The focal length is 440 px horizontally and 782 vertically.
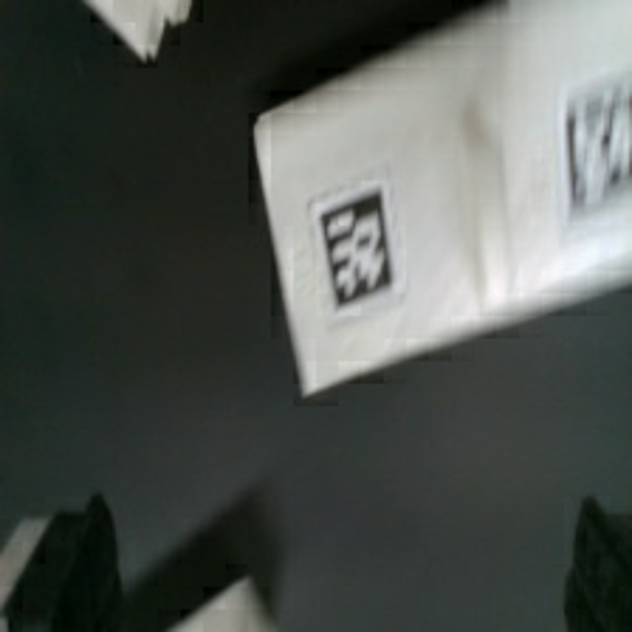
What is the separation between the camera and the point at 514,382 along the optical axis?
6.46 inches

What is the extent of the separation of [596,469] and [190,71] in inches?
6.64

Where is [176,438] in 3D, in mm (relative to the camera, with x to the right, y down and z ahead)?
(-58, 29, 179)

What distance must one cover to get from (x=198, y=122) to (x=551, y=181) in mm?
112

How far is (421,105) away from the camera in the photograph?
13.2 cm

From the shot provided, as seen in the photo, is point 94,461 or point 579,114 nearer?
point 579,114

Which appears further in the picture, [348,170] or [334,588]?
[334,588]

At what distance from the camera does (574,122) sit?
0.13 metres

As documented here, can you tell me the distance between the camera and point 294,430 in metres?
0.17

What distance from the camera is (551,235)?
13.7 cm

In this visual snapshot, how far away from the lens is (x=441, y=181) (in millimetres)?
136

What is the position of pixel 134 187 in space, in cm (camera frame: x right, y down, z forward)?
(-6.5, -2.4, 15.7)

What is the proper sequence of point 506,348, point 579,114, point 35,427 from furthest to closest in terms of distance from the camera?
point 35,427 → point 506,348 → point 579,114

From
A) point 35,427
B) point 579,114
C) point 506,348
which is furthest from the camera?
point 35,427

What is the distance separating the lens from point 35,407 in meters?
0.18

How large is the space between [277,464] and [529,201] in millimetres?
105

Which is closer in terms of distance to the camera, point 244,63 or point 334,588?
point 244,63

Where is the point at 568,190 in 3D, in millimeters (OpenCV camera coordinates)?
(74, -20, 134)

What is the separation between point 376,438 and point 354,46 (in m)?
0.08

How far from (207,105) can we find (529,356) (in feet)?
0.40

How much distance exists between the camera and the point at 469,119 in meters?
0.13

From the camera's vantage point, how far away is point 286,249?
0.14m
